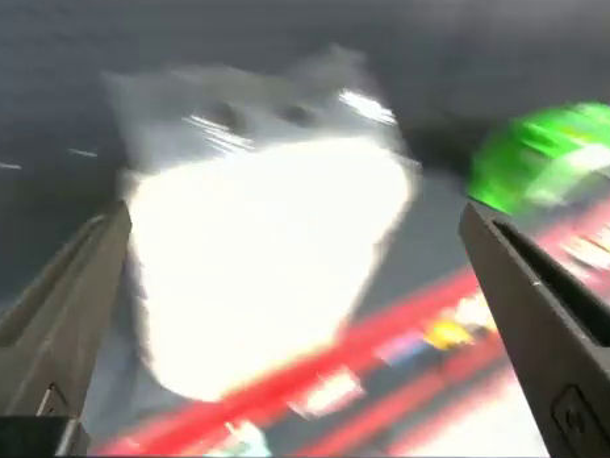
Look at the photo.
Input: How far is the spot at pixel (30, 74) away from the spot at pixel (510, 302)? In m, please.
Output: 0.447 meters.
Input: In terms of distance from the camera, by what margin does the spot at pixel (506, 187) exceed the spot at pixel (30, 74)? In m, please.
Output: 0.164 meters.
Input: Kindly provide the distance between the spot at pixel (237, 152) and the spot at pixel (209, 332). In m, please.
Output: 0.109 meters.
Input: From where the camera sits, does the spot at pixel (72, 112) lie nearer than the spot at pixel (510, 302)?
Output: No.
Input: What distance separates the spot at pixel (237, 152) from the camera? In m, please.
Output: 0.217 meters.
